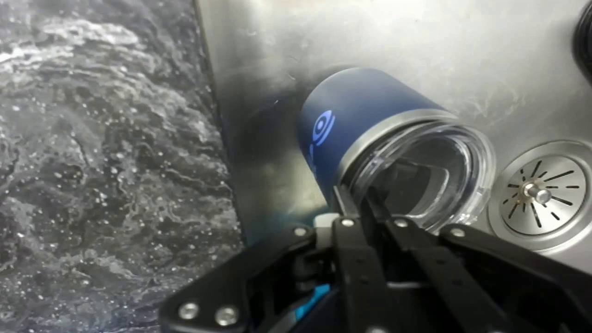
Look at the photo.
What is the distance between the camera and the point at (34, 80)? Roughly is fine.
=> roughly 13 centimetres
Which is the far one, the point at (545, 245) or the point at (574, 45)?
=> the point at (545, 245)
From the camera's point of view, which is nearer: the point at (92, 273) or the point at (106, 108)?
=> the point at (106, 108)
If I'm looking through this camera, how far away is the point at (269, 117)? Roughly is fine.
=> roughly 28 centimetres
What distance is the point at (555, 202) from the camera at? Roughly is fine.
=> roughly 32 centimetres
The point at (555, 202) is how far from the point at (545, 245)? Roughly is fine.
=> roughly 5 centimetres
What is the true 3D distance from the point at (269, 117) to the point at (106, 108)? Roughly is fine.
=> roughly 15 centimetres
